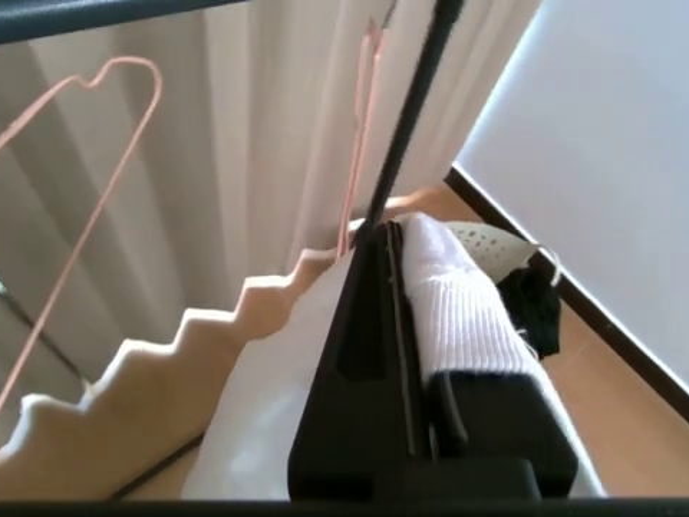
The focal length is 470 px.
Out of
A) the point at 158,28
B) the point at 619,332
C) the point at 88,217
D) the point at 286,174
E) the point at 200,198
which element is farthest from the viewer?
the point at 619,332

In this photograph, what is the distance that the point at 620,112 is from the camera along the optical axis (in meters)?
1.237

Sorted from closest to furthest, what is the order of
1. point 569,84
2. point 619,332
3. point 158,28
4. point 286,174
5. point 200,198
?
point 158,28, point 200,198, point 286,174, point 569,84, point 619,332

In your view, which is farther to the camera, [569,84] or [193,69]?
[569,84]

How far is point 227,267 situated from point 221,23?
0.660 meters

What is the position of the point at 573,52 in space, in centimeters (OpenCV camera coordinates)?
(63.8, -57.5, 126.6)

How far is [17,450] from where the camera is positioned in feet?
3.761

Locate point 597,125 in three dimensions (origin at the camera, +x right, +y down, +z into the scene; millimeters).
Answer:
(727, -382, 1303)

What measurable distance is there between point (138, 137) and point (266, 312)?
2.437ft

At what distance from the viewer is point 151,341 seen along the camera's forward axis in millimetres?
1301

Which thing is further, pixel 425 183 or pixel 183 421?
pixel 425 183

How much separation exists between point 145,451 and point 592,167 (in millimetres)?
1469

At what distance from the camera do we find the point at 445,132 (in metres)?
1.534

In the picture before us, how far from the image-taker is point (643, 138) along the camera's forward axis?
122.0 centimetres

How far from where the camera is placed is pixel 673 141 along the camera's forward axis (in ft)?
3.819

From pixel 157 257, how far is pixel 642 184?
51.05 inches

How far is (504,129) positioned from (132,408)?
140.6cm

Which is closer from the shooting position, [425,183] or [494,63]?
[494,63]

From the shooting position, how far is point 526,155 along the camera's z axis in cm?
154.1

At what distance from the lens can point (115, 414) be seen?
1224mm

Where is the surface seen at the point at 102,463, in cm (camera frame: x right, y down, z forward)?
(-58.6, 49.7, 115.9)

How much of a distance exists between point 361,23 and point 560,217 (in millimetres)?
997

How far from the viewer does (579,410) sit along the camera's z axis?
1442 mm
